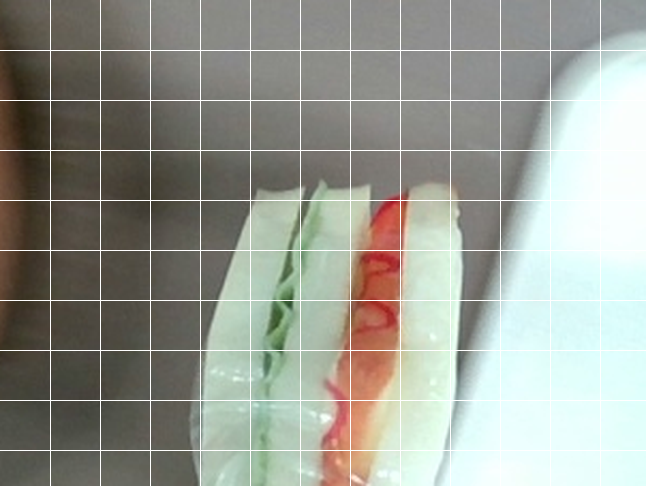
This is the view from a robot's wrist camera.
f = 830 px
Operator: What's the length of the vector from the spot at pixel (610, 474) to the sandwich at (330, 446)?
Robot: 0.218 metres
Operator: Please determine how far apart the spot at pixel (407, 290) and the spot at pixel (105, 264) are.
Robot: 0.213 metres
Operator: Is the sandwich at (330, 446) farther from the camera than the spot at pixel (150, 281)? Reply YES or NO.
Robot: NO
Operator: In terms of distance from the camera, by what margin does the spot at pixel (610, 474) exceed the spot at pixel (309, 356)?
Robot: 0.170 metres
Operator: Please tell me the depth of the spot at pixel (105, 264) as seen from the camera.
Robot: 0.337 metres
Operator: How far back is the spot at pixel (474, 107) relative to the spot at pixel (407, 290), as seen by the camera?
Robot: 0.152 metres
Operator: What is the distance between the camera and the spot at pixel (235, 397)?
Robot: 0.139 metres
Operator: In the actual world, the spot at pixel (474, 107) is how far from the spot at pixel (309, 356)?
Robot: 0.182 metres
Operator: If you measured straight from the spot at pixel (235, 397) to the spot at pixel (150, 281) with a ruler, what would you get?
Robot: 0.203 metres
